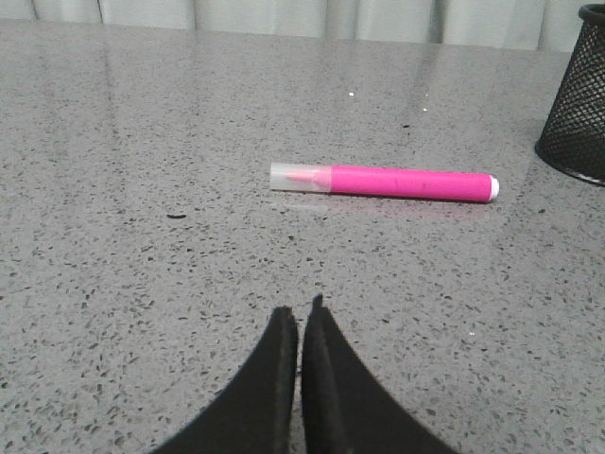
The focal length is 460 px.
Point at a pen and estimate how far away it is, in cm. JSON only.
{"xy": [383, 180], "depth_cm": 26.3}
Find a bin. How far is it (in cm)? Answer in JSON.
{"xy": [576, 104], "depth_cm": 29.3}
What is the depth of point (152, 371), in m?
0.163
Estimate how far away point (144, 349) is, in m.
0.171
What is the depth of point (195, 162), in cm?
29.2
